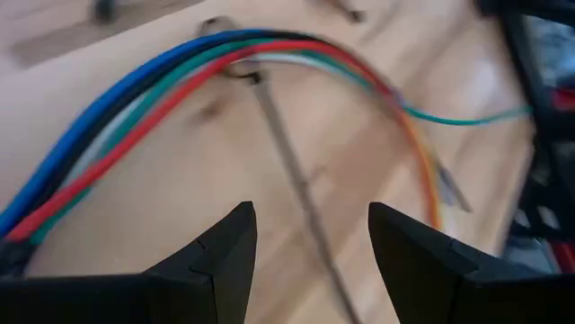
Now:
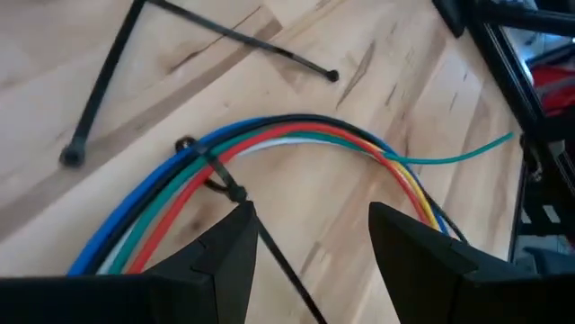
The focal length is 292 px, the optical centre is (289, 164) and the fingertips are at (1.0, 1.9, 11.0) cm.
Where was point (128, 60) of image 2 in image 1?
out of view
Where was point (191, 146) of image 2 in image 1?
[217, 34]
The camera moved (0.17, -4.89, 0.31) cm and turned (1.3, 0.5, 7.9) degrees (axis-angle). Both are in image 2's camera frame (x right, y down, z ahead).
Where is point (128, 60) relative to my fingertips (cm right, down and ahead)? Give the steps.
In image 1: out of view, so can't triangulate
Estimated depth ≈ 14.3 cm
Right of the camera ≈ -8.0 cm
Down from the camera ≈ -5.2 cm
From the fingertips = (right, down, depth) - fingertips = (-8.0, -5.2, 14.3) - (1.0, 1.9, 11.0) = (-9.0, -7.1, 3.3) cm
Between the fingers? no
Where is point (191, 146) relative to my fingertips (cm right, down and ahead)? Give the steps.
In image 1: (217, 34)
Lens distortion: small
With the camera's turn undone = (217, 34) rotated by (-1.3, -0.5, -7.9) degrees = (198, 53)
Parallax in y = 53 - 146 = -93 px
Pixels from centre = 53 - 164 = -111 px
Depth = (focal length * move down - pixels from centre * move ahead) / parallax = (292 * (-4.89) - (-111) * 0.31) / (-93) = (-1427.88 - (-34.41)) / (-93) = -1393.47 / (-93) = 15.0 cm
Right of the camera = (x - centre x) * depth / focal length = (191 - 289) * 15.0 / 292 = -5.0 cm
Down from the camera = (y - centre y) * depth / focal length = (146 - 164) * 15.0 / 292 = -0.9 cm
From the fingertips = (right, down, depth) - fingertips = (-5.0, -0.9, 15.0) - (1.0, 1.9, 11.0) = (-6.0, -2.8, 4.0) cm
Between the fingers? no
